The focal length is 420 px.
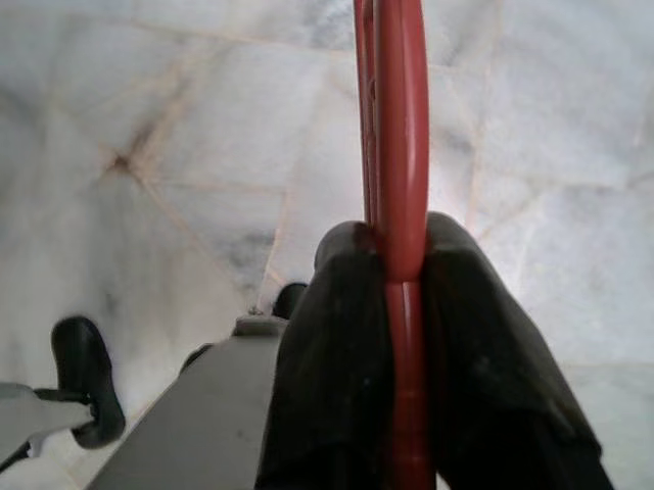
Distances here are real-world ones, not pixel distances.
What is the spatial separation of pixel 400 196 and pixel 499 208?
2.065ft

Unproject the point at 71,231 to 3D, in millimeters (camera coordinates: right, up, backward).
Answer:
(-390, 14, -624)

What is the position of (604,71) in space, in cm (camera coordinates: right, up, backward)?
(42.9, 26.3, -64.5)

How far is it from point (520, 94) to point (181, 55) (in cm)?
52.5

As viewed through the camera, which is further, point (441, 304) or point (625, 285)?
point (625, 285)

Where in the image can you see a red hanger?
[395,133]

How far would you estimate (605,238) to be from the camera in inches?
25.52

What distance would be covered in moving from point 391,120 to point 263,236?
0.574 metres

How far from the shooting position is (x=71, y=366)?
579mm

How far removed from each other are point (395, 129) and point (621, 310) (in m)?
0.745

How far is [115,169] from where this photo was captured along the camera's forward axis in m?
0.628

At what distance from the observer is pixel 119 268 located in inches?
24.57

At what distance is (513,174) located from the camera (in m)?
0.642

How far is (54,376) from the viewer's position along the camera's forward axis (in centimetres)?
62.3

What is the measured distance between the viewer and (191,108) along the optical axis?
631 mm

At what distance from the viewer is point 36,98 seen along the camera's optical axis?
62.5 cm
